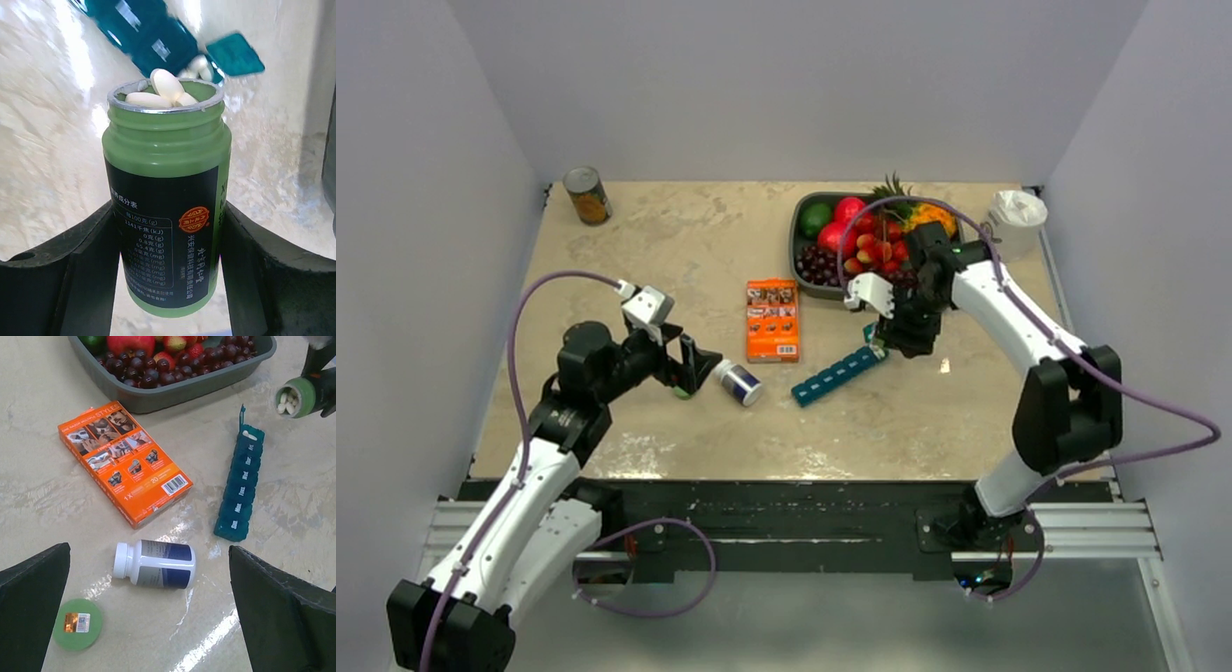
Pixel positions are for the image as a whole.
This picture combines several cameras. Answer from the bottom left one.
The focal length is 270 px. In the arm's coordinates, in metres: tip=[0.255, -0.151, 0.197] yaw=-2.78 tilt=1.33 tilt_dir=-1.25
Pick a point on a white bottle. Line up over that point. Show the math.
White bottle: at (155, 563)
Spot straight below the gripper: (126, 602)
Offset right in the picture ≈ 0.025 m
Offset up in the picture ≈ 0.033 m
Picture right, in the arm's axes = (cos(yaw), sin(yaw)) = (cos(-2.78), sin(-2.78)) = (-0.935, -0.354)
Picture up, in the arm's axes = (-sin(yaw), cos(yaw)) = (0.354, -0.935)
Move = offset right × picture right + offset up × picture up = 0.025 × (-0.935, -0.354) + 0.033 × (0.354, -0.935) = (-0.012, -0.040) m
Goal = tip + move = (0.255, -0.151) + (-0.012, -0.040) = (0.243, -0.191) m
Distance to move = √((-0.012)² + (-0.040)²) = 0.042 m
Lined up before the move (within 0.02 m)? 0.042 ≥ 0.02, so no
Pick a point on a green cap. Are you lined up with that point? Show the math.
Green cap: at (77, 623)
Spot straight below the gripper: (126, 602)
Offset right in the picture ≈ -0.049 m
Offset up in the picture ≈ -0.024 m
Picture right, in the arm's axes = (cos(yaw), sin(yaw)) = (cos(-2.78), sin(-2.78)) = (-0.935, -0.354)
Picture up, in the arm's axes = (-sin(yaw), cos(yaw)) = (0.354, -0.935)
Move = offset right × picture right + offset up × picture up = -0.049 × (-0.935, -0.354) + (-0.024) × (0.354, -0.935) = (0.037, 0.040) m
Goal = tip + move = (0.255, -0.151) + (0.037, 0.040) = (0.292, -0.111) m
Distance to move = √(0.037² + 0.040²) = 0.054 m
Lined up (within 0.02 m)? 0.054 ≥ 0.02, so no
